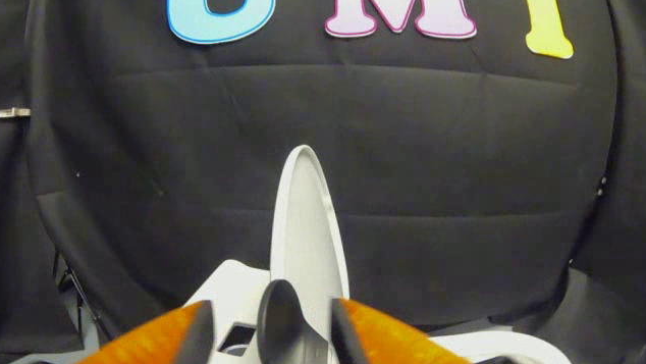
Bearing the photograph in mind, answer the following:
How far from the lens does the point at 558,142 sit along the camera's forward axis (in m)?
0.681

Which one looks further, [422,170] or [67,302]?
[67,302]

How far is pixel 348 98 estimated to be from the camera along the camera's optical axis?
66.4 cm

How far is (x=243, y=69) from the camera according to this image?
26.02 inches

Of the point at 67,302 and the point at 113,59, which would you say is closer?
the point at 113,59

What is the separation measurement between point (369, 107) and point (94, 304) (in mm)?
1036

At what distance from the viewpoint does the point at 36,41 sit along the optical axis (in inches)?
23.28

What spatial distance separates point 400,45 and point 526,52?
0.323 metres

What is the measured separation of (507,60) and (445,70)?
0.171 metres

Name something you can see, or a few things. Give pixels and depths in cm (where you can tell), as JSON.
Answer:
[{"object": "bowl", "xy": [531, 357]}, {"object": "booth wall", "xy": [327, 132], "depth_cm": 68.3}, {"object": "rounded dark grey knob", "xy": [281, 342]}, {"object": "toilet lid", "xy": [309, 234]}]

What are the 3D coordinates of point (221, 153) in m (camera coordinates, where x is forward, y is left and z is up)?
(0.711, 0.223, 0.072)

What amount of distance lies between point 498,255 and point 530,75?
1.635 feet

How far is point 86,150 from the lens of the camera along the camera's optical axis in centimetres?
72.5

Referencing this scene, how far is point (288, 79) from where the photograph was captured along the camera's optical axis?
26.03 inches

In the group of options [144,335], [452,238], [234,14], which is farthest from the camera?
[452,238]

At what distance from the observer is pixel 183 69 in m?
0.665

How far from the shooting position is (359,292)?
2.532 feet

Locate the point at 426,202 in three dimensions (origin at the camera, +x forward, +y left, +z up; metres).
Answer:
(0.709, -0.228, -0.052)
